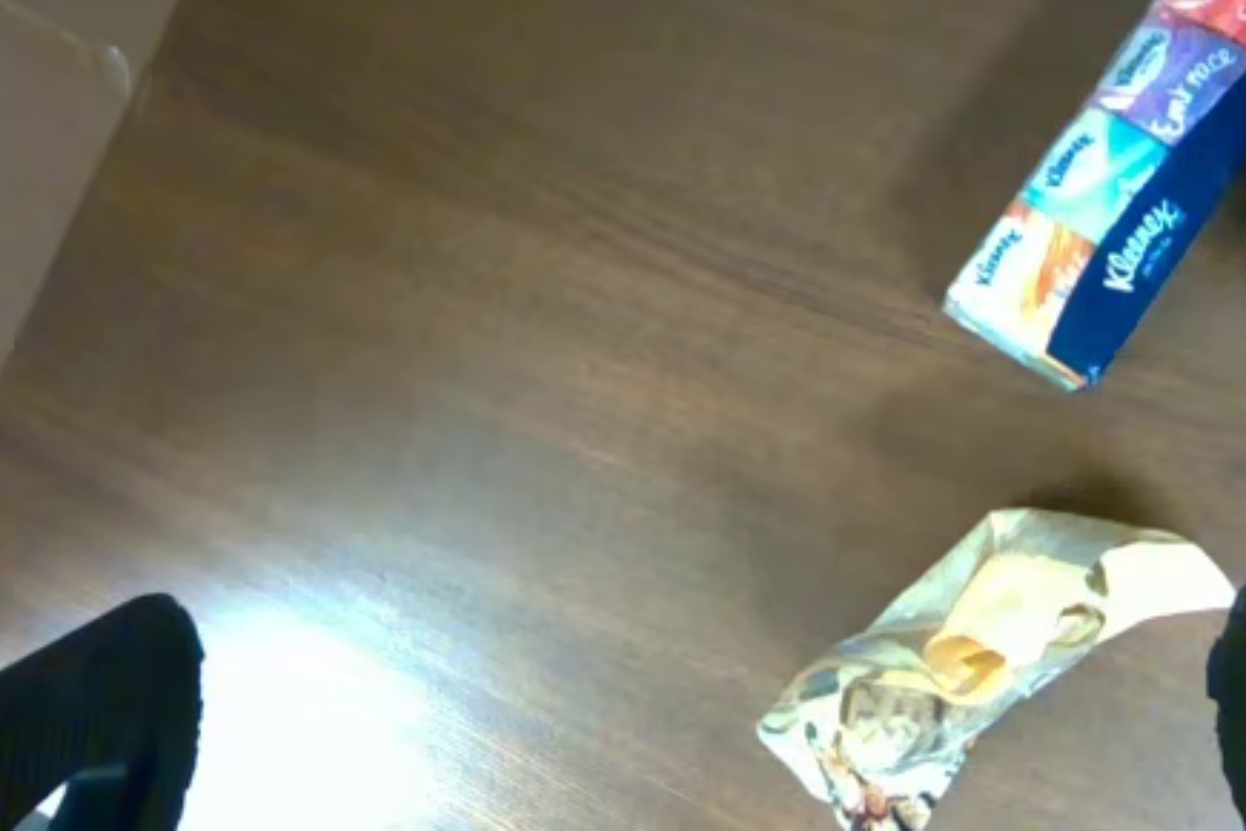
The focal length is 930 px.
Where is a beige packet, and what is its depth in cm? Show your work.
Location: (1049, 577)
Edges: (803, 781), (1149, 531)
Apparent size = sqrt((1149 - 803)^2 + (781 - 531)^2) = 427 px
True size: about 17.3 cm
Depth = focal length * true size / apparent size = 930 * 17.3 / 427 = 37.7 cm
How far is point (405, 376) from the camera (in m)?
0.50
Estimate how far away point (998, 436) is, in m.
0.45
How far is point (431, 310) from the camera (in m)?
0.50
